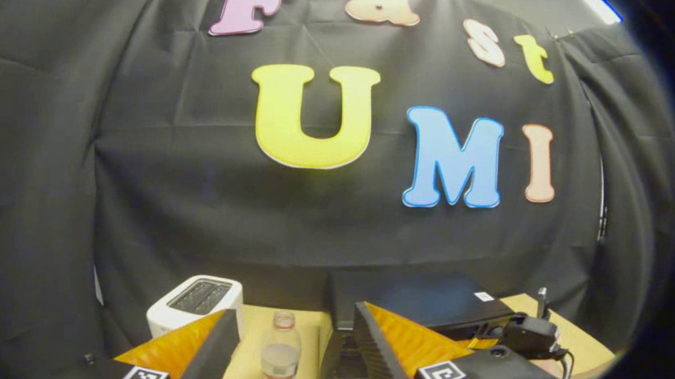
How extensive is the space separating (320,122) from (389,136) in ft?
0.62

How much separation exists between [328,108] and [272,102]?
0.15 meters

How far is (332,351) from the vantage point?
0.35 m

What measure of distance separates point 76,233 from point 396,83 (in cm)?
101.7

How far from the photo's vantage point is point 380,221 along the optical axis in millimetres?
705

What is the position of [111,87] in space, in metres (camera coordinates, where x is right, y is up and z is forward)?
(-0.704, 0.392, 0.552)

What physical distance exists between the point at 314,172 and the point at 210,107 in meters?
0.35

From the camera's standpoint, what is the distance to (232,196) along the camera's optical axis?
0.64 m

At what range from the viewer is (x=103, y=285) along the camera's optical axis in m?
0.60

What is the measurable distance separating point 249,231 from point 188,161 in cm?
27.2

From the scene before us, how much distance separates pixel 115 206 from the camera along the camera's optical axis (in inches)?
23.03

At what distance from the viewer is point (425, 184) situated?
28.07 inches

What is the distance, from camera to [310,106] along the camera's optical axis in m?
0.67

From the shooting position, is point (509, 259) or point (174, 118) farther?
point (509, 259)

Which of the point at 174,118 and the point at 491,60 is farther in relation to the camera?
the point at 491,60

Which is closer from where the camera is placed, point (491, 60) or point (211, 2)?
point (211, 2)

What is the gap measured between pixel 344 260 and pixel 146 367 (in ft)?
2.17

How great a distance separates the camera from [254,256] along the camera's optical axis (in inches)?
26.28

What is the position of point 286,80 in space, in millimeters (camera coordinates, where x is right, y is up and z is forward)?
(-125, 335, 643)

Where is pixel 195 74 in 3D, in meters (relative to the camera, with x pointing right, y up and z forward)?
(-0.393, 0.388, 0.614)

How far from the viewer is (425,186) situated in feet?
2.34
